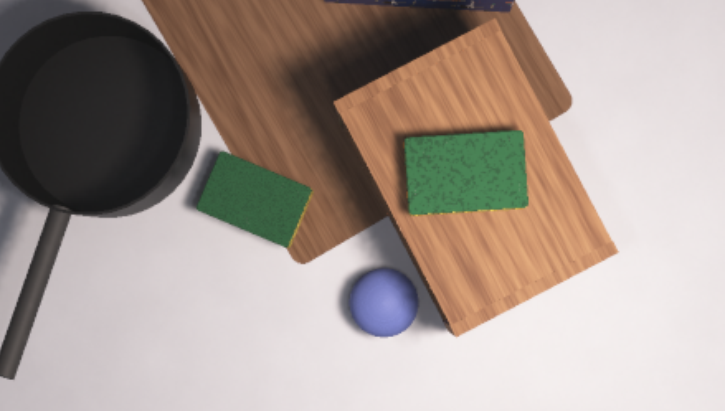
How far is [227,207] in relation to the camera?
154.8 centimetres

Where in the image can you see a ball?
(383, 302)

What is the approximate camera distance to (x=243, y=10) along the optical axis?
1599 millimetres

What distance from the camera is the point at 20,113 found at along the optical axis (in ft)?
5.226

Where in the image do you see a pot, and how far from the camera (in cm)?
[86, 134], 159.1 cm

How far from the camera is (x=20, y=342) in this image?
1447 mm

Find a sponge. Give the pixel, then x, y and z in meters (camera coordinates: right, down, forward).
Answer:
(255, 198), at (-0.109, -0.007, 1.548)

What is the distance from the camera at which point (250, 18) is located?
1.599 metres

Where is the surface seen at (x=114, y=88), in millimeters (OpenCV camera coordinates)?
(-259, -123, 1593)

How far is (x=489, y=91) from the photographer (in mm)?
1403

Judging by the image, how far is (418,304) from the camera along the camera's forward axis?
1.541m

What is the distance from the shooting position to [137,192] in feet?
5.205

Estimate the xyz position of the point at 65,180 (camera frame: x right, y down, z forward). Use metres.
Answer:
(-0.310, -0.026, 1.588)
